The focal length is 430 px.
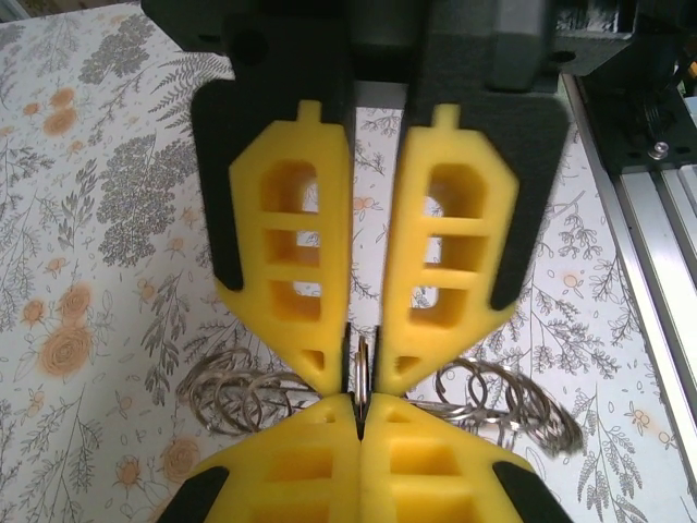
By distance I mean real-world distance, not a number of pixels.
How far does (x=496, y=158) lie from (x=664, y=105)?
0.374 m

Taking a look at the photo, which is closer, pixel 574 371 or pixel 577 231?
pixel 574 371

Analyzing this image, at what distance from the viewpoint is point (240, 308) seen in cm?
8.7

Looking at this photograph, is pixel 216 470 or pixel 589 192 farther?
pixel 589 192

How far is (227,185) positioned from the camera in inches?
3.03

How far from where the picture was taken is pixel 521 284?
82 mm

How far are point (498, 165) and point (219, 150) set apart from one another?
0.160 feet

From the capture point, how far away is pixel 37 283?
377 millimetres

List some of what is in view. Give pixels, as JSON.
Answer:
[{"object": "keyring", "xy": [359, 368]}]

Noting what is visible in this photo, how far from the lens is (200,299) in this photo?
343 mm

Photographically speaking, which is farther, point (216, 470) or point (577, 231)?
point (577, 231)

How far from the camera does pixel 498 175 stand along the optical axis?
7.4cm

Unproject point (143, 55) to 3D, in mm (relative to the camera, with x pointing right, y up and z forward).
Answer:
(-252, 250, 507)

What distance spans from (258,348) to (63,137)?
1.148 ft

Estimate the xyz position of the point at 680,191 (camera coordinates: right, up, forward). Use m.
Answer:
(0.250, 0.054, 0.319)

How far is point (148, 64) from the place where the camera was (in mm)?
496

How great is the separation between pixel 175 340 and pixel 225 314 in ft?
0.143

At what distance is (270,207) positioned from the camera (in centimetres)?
8.3
